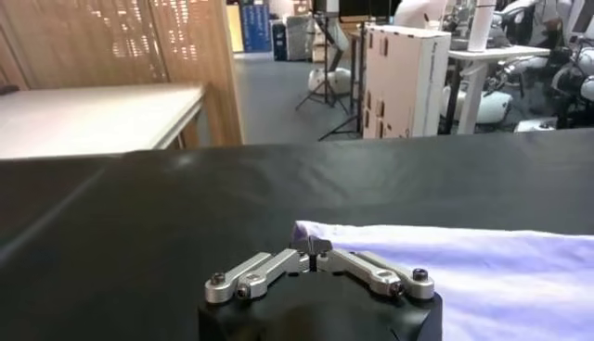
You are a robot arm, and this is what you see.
Question: Let me check the distance from the surface at (495, 272) to the surface at (183, 97). [meters]
Answer: 0.82 m

Question: What's the z-distance of the surface at (183, 97) from the camera (meters)?
Answer: 0.85 m

Question: Straight-line distance, the surface at (244, 135) to the surface at (424, 168) (meters)?
Answer: 0.72 m

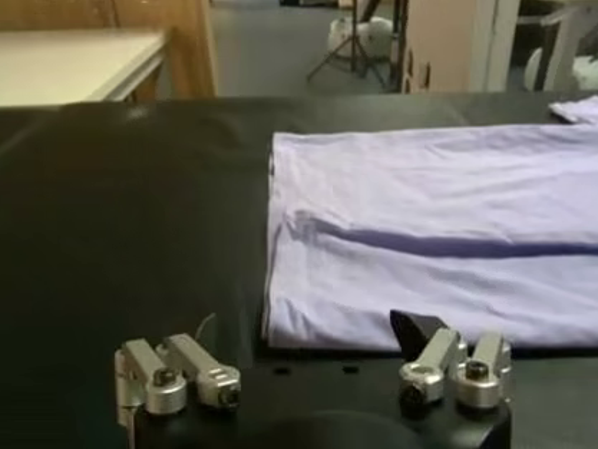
Question: Let me check the distance from the surface at (458, 144) to the surface at (324, 336). [meters]
Answer: 0.29 m

Question: What's the z-distance of the surface at (118, 205) from the camera (meters)?
Answer: 0.41 m

Question: Straight-line distance, the surface at (525, 258) to the surface at (95, 26) (meters)?
Answer: 1.35 m

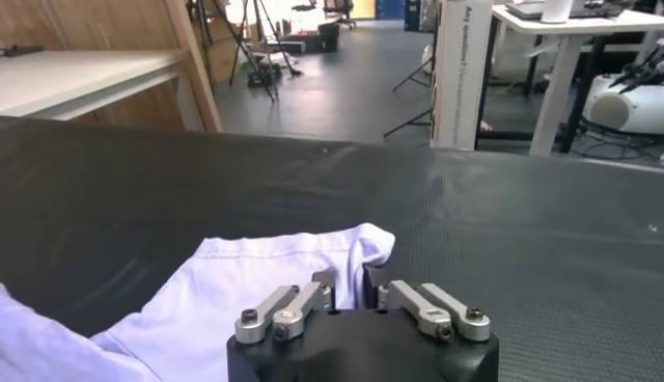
Question: Let me check the distance from the surface at (527, 124) to the surface at (552, 307). [meters]
Answer: 2.51 m

Question: What's the z-distance of the surface at (557, 360) from the camera (meters)?
Answer: 0.17 m

Question: Straight-line distance, the surface at (134, 201) to the surface at (97, 56) (meters)?
Answer: 1.01 m

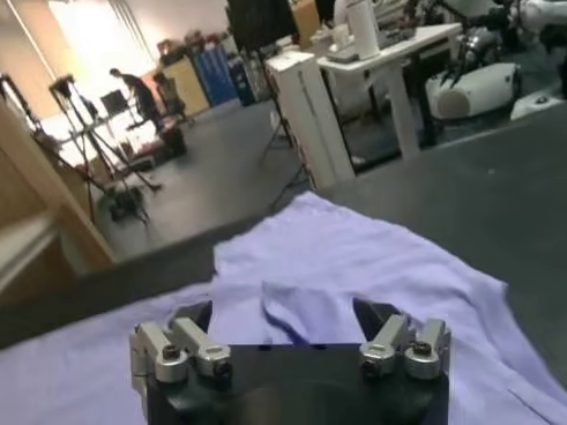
Question: Let me check the distance from the surface at (507, 96) to the surface at (534, 75). [meters]
Answer: 0.40 m

Question: What's the z-distance of the surface at (259, 112) from the camera (meters)?
Answer: 5.39 m

Question: Straight-line distance, the surface at (101, 282) to the surface at (321, 208) (meters)?
Answer: 0.32 m

